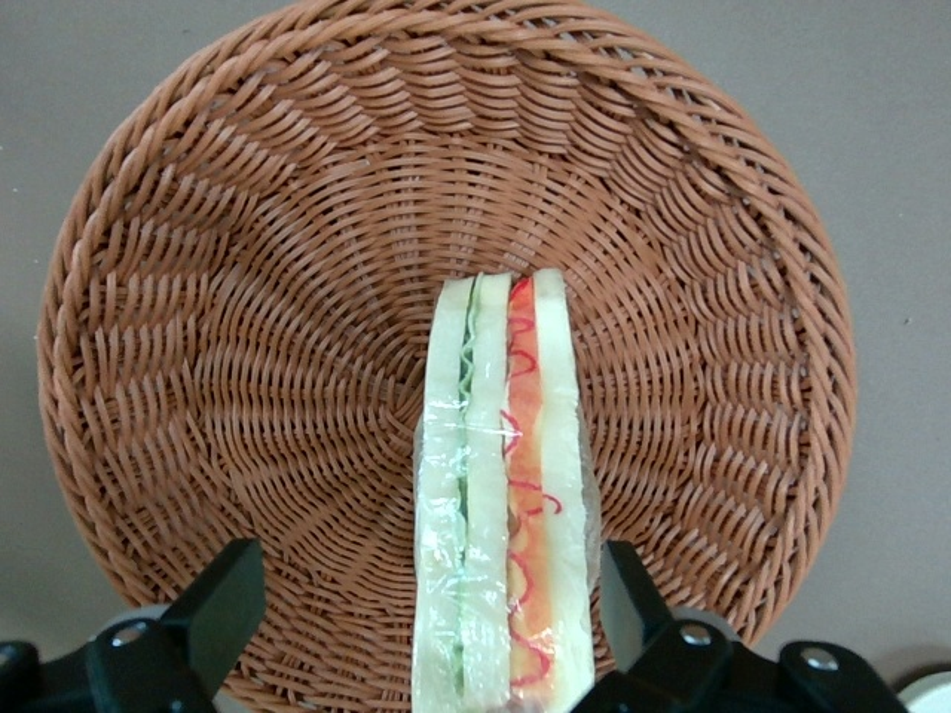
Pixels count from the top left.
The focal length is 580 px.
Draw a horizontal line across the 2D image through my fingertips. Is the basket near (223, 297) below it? no
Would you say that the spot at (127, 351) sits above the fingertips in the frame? yes
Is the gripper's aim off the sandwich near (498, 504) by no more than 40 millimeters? yes
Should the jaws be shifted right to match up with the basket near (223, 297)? no
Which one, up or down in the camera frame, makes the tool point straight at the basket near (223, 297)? up
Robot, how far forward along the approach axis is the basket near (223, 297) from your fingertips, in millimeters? about 94 millimeters
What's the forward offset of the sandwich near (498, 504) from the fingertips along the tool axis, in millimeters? about 11 millimeters
